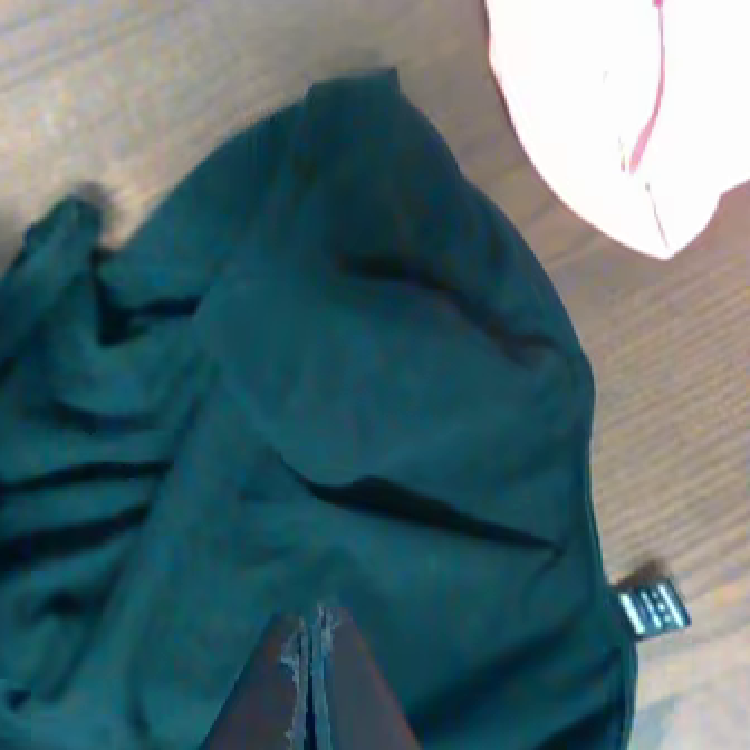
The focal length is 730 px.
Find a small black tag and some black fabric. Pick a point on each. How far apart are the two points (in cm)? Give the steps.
Small black tag: pixel (652, 601), depth ≈ 29.3 cm
Black fabric: pixel (260, 409), depth ≈ 30.9 cm
Offset in the image plane ≈ 17.9 cm
Depth offset = 30.9 - 29.3 = 1.6 cm
Straight-line distance = sqrt(offset in the image plane^2 + depth offset^2) = sqrt(17.9^2 + 1.6^2) = 18.0 cm
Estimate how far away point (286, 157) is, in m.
0.32
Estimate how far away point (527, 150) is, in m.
0.32
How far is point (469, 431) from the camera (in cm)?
30.1
